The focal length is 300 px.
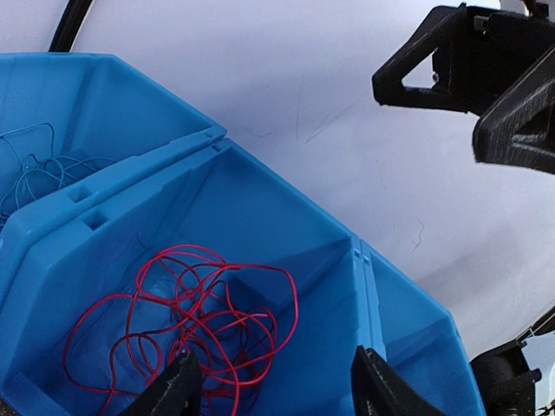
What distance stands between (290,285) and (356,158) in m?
0.188

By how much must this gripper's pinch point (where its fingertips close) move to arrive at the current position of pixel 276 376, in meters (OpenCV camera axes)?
(0.002, 0.068, 0.101)

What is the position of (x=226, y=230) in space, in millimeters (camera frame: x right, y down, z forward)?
(-40, 19, 271)

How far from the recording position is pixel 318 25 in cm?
31.8

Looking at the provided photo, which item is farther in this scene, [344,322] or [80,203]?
[344,322]

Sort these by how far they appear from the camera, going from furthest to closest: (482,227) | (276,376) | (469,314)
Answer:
(469,314) → (482,227) → (276,376)

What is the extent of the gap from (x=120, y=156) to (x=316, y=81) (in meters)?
0.245

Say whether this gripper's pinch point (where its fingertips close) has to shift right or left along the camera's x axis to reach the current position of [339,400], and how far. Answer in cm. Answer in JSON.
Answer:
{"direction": "right", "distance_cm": 3.1}

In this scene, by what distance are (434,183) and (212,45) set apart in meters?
0.348

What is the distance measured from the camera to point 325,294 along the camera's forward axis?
0.733 feet

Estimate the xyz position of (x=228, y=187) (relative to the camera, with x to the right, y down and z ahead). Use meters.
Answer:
(-0.036, -0.019, 0.257)

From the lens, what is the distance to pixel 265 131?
383 millimetres

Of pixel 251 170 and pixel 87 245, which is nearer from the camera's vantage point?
pixel 87 245

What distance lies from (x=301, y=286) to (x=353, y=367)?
0.629 feet

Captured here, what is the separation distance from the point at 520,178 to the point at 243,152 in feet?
1.260

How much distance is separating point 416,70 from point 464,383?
0.343 metres

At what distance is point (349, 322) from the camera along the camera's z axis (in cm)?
16.6

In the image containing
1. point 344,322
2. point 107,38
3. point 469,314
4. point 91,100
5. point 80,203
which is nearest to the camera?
point 80,203

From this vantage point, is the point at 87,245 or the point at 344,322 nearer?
the point at 87,245

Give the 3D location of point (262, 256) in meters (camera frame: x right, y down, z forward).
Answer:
(-0.007, 0.043, 0.276)

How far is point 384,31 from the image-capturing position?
0.989 ft

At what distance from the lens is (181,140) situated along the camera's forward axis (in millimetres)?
185

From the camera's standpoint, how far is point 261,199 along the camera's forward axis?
0.845 ft

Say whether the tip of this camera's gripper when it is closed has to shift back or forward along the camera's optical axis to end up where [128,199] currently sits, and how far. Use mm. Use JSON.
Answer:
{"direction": "forward", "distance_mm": 30}

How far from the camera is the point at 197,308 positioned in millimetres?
226

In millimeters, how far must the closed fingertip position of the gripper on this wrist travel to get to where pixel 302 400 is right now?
79

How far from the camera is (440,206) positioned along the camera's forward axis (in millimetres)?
362
